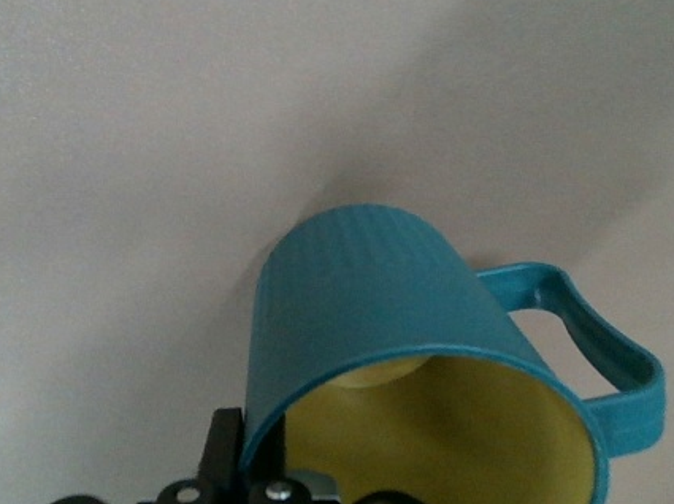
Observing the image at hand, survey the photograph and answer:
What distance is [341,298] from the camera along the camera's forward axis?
5.85 inches

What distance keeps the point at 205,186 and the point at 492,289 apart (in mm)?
103

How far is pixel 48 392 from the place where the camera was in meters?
0.238

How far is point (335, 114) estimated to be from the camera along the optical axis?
208mm

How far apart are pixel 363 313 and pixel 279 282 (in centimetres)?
4.8

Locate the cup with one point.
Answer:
(422, 357)

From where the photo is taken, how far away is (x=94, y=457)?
25.4 cm

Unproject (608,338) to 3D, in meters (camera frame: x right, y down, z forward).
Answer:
(0.075, 0.024, 0.178)

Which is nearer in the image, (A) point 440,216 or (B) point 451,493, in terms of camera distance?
(B) point 451,493

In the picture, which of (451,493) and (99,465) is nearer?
(451,493)

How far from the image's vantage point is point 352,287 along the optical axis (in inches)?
6.00

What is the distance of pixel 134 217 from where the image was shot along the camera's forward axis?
0.212 metres

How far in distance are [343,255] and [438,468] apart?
0.246 feet

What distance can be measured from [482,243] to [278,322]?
106 mm

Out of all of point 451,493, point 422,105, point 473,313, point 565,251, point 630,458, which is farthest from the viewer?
point 630,458

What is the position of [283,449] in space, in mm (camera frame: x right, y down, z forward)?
(-12, 45, 141)

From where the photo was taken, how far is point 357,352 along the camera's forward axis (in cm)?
12.7

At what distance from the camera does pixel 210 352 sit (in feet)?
0.782
